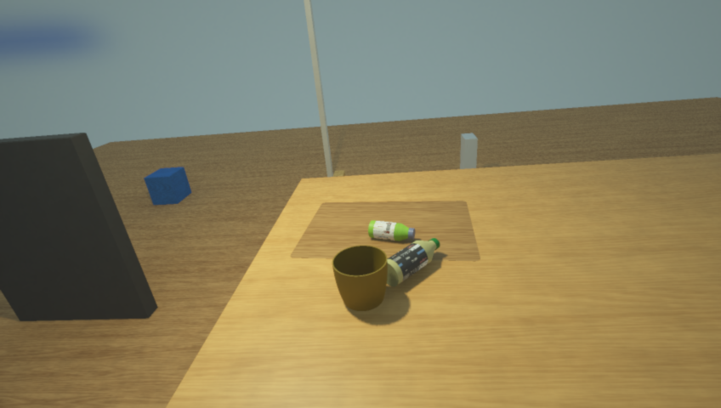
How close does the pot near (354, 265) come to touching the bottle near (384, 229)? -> 7.1 inches.
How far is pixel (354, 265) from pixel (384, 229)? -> 7.8 inches.
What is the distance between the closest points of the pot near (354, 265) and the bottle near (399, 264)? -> 0.4 inches.
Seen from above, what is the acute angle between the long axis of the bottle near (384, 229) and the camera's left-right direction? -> 22°.
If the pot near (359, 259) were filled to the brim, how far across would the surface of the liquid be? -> 4.5 inches.
